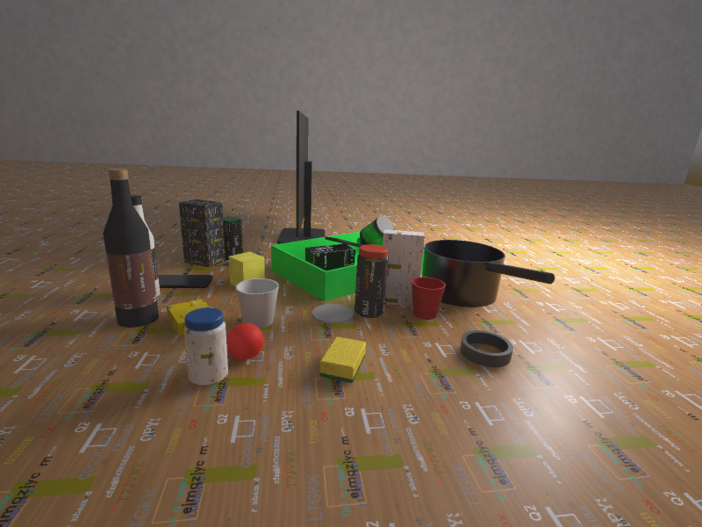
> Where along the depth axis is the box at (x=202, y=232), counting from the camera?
Approximately 42.7 inches.
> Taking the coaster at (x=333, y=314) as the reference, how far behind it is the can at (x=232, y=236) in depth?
Approximately 11.8 inches.
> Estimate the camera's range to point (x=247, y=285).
Approximately 32.3 inches.
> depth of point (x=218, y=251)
Approximately 44.7 inches.
